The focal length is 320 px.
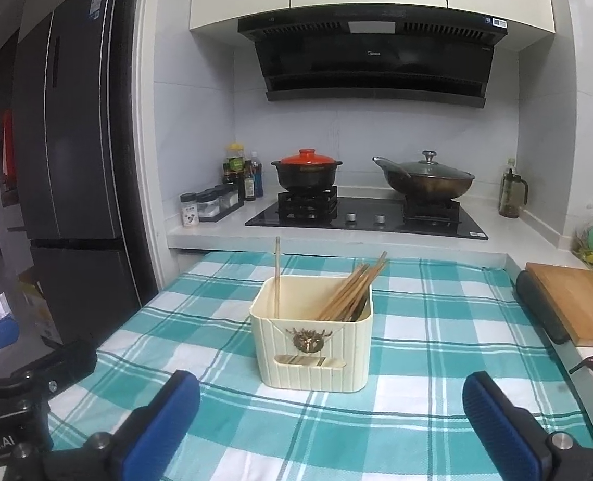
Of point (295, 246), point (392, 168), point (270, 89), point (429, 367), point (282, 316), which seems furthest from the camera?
point (270, 89)

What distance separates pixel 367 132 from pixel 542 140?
2.281 ft

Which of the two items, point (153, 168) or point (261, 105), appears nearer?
point (153, 168)

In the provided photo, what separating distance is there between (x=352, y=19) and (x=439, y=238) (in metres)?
0.729

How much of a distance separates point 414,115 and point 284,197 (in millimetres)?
632

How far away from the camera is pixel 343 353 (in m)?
0.381

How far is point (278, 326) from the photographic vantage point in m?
0.383

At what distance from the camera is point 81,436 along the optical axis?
0.314m

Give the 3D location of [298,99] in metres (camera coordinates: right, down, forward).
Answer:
(-0.005, -0.608, 1.279)

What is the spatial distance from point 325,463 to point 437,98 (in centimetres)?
123.6

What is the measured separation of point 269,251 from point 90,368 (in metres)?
0.768

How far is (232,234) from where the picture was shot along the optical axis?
933 mm

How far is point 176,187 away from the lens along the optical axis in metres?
1.015

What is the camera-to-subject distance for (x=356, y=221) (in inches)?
38.39

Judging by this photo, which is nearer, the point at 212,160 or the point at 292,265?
the point at 292,265

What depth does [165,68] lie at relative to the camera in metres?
0.860

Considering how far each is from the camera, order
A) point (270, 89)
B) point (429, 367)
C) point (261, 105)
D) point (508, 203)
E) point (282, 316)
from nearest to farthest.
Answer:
point (429, 367) → point (282, 316) → point (508, 203) → point (270, 89) → point (261, 105)

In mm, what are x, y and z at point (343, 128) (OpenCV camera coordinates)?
(188, -473, 1272)

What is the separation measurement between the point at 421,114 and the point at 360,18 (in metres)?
0.504

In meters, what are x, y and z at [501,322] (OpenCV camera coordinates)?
(0.398, 0.152, 0.515)

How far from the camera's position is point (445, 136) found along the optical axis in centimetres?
115.9

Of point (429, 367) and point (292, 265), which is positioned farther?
point (292, 265)

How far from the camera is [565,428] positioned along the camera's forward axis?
25.8 centimetres
